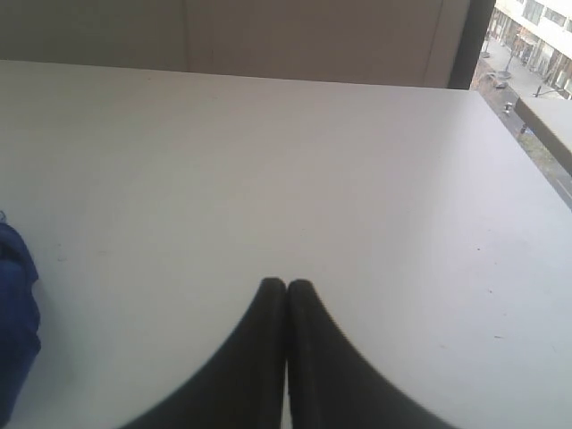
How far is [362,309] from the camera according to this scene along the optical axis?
1.068 feet

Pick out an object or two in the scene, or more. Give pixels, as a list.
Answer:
- blue towel (13,304)

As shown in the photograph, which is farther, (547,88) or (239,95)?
(547,88)

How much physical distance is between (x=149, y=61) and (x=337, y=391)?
31.34 inches

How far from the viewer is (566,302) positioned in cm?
34.0

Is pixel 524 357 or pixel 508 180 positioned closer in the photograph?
pixel 524 357

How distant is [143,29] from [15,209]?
447 millimetres

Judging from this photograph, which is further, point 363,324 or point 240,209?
point 240,209

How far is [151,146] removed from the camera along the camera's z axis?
0.517 meters

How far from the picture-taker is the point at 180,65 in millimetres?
784

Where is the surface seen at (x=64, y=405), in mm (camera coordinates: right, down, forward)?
(-127, 122, 257)

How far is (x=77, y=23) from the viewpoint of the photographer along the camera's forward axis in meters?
0.737

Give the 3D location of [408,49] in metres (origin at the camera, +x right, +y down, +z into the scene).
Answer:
(0.230, -0.269, 0.822)

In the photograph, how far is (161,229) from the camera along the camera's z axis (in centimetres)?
39.2

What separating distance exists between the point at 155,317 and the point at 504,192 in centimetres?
36.7

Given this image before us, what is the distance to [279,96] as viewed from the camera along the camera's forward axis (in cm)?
66.0

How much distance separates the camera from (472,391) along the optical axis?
0.275 m

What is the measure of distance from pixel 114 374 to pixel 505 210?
0.374 m
